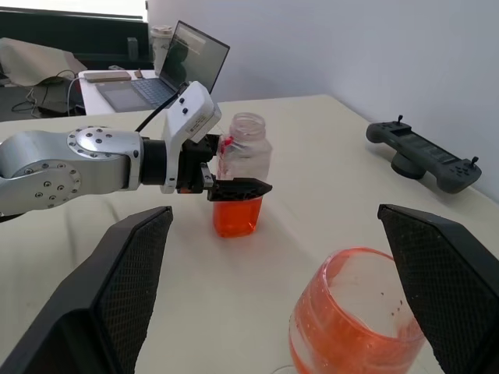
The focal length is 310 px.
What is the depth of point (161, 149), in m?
0.30
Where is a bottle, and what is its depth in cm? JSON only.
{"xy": [245, 149], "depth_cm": 32.7}
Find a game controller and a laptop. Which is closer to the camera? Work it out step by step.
Game controller: pixel (418, 156), depth ≈ 54.1 cm
Laptop: pixel (196, 56), depth ≈ 99.7 cm
Depths: 54.1 < 99.7
Closer: game controller
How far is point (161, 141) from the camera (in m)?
0.30
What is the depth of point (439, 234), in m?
0.07
